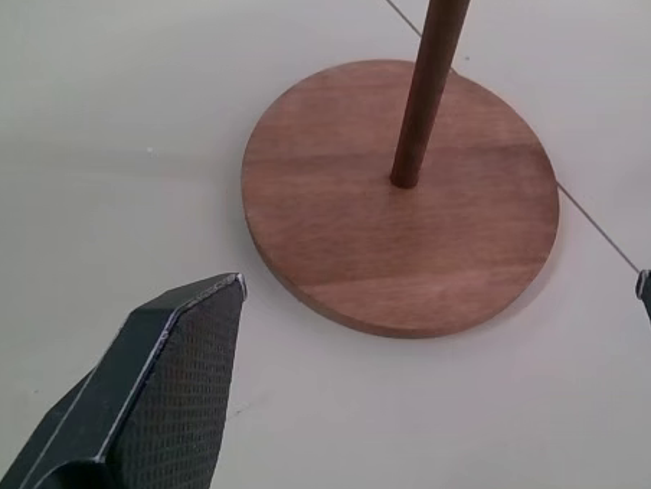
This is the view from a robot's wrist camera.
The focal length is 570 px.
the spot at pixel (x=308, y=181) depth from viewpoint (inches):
10.0
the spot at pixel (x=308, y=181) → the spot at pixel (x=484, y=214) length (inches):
3.1
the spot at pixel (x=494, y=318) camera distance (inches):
9.3
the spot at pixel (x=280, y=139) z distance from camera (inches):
10.4
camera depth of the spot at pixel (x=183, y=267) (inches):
9.4
